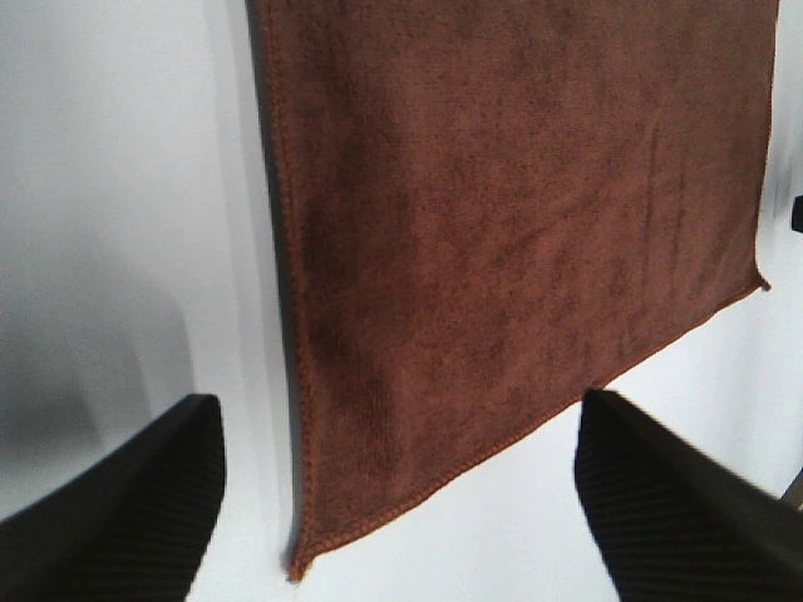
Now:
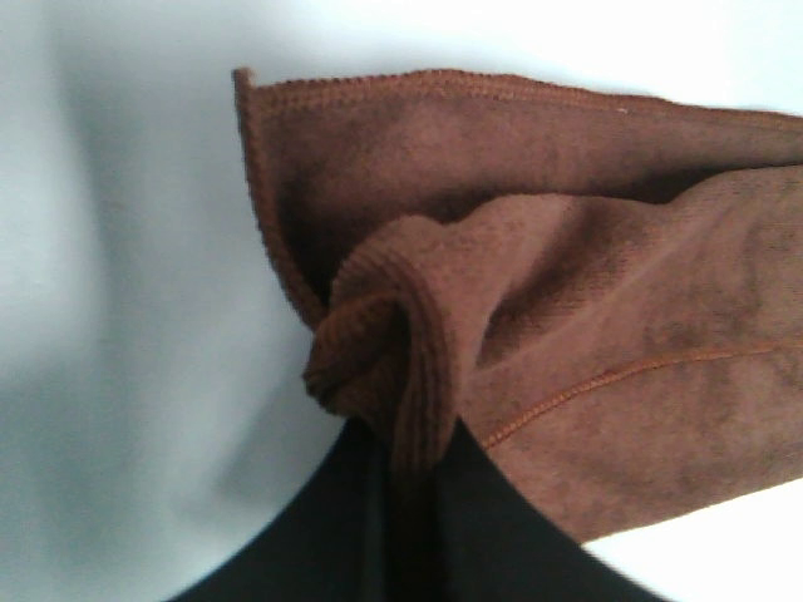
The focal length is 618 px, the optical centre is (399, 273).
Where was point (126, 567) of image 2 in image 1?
out of view
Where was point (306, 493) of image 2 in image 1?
on the gripper
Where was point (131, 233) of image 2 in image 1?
out of view
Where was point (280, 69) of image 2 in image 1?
out of view
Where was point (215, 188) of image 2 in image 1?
out of view
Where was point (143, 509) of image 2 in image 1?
out of view
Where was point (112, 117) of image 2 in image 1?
out of view
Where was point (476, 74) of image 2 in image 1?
out of view
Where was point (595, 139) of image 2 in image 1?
out of view
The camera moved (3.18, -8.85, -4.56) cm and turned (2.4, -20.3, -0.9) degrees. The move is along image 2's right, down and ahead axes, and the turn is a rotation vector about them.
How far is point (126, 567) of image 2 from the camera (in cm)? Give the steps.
In image 1: out of view, so can't triangulate
Estimated depth ≈ 16.2 cm
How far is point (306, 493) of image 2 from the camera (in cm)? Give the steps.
In image 1: it moves with the camera, so can't triangulate
Estimated depth ≈ 8.2 cm
